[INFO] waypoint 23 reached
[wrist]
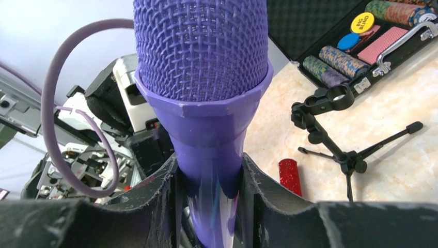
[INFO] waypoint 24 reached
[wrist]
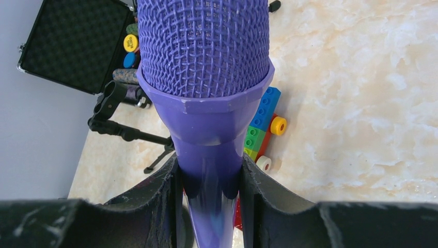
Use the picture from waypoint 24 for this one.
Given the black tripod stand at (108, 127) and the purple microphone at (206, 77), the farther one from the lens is the black tripod stand.
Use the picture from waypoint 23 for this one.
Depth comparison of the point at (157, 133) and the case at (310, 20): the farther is the case at (310, 20).
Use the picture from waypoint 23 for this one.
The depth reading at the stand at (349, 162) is 0.369 m.
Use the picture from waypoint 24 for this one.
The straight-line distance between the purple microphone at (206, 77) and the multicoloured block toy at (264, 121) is 0.260 m.
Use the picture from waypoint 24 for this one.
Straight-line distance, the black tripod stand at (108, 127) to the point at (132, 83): 0.290 m.
